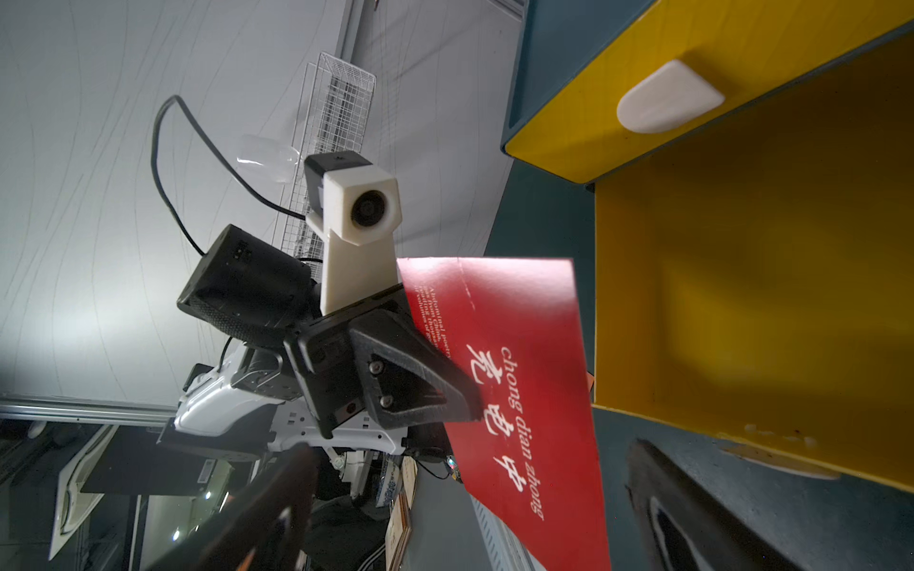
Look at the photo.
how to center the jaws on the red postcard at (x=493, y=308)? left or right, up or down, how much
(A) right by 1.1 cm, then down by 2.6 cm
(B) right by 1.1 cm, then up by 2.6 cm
B
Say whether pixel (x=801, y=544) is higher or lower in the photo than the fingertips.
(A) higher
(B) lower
B
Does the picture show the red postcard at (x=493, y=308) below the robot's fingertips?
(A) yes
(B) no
B
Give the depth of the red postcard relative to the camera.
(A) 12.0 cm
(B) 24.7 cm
A
